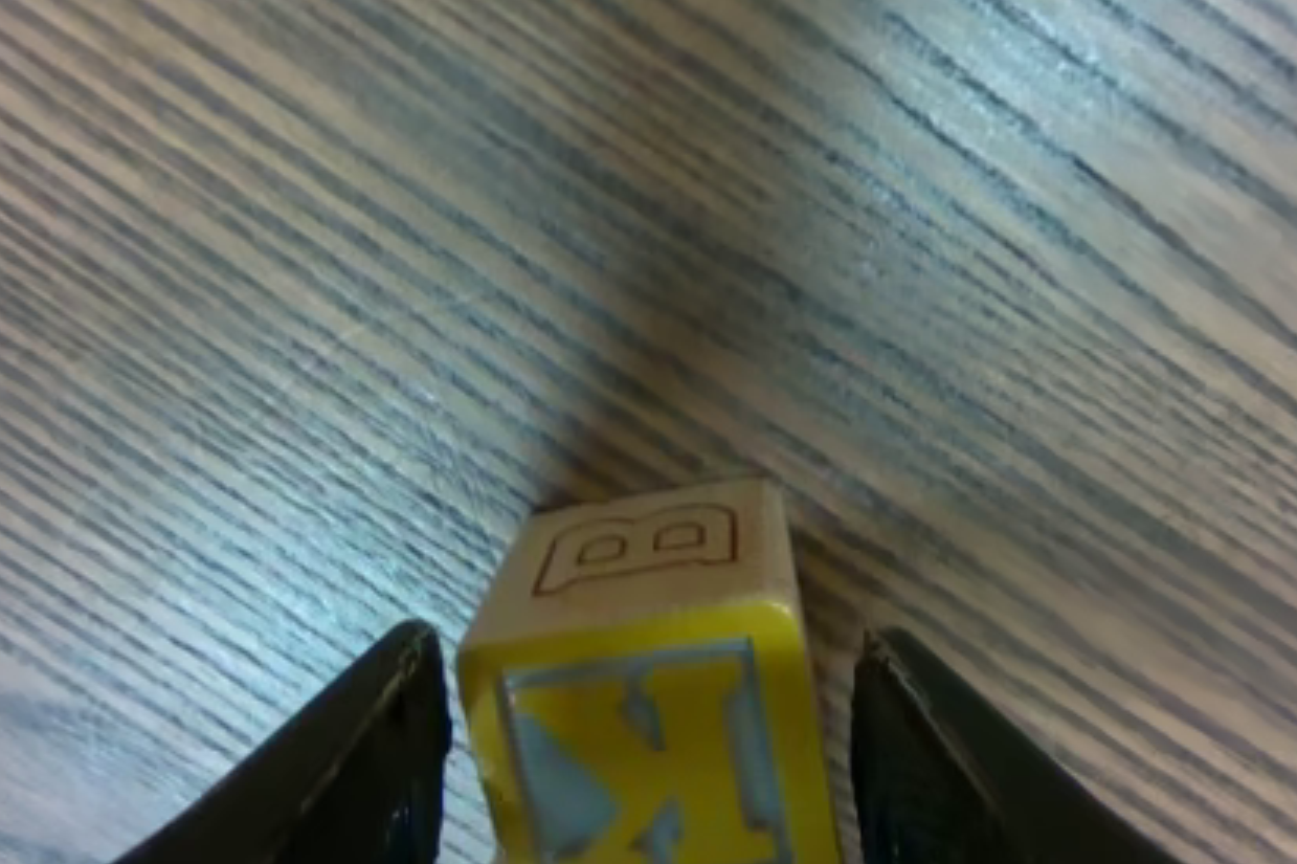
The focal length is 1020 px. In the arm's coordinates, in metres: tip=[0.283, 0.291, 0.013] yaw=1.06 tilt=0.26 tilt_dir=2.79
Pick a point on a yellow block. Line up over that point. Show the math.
Yellow block: at (654, 686)
Going straight down, the gripper lands at: (643, 681)
Offset right in the image ≈ 0.002 m
Offset up in the image ≈ 0.005 m
Image right, in the arm's axes = (cos(yaw), sin(yaw)) = (cos(1.06), sin(1.06)) = (0.489, 0.872)
Image up, in the arm's axes = (-sin(yaw), cos(yaw)) = (-0.872, 0.489)
Move = offset right × image right + offset up × image up = 0.002 × (0.489, 0.872) + 0.005 × (-0.872, 0.489) = (-0.003, 0.004) m
New position = tip + move = (0.283, 0.291) + (-0.003, 0.004) = (0.280, 0.295) m
Distance to move = √((-0.003)² + 0.004²) = 0.005 m
Lined up to begin with (within 0.02 m)? 0.005 < 0.02, so yes
